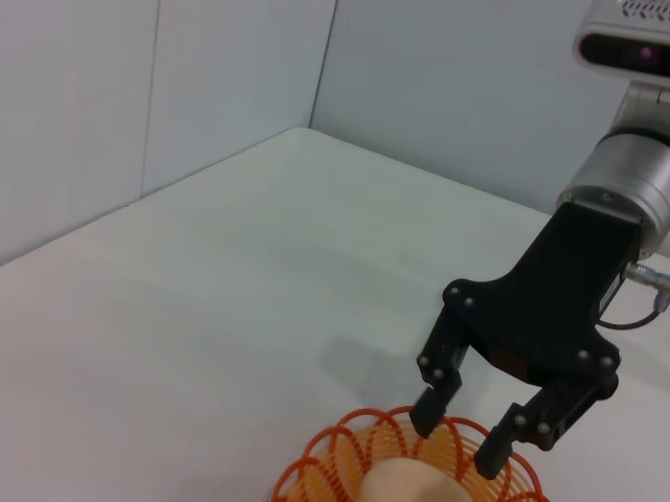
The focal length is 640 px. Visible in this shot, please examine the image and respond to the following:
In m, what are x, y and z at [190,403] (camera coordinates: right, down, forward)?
(-0.087, 0.094, 0.404)

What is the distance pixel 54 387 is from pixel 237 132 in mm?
409

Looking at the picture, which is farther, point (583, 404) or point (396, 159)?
point (396, 159)

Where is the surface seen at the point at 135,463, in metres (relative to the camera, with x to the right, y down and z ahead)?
(-0.106, 0.117, 0.357)

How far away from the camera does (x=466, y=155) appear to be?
2.790 ft

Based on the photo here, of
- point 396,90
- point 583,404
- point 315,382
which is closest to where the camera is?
point 583,404

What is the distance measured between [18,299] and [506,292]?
33.1 cm

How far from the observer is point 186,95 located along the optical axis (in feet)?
1.989

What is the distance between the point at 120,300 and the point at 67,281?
0.043 meters

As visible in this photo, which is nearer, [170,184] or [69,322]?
[69,322]

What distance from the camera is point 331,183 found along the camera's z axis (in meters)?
0.759

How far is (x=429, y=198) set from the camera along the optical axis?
2.606 ft

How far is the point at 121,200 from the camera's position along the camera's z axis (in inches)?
22.86

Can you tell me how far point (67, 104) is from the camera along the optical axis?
1.545 feet

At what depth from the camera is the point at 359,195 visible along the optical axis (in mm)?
752

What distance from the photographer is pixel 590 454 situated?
45.8cm

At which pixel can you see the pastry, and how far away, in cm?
(408, 485), 34.3 cm

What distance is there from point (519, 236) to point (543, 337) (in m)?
0.482
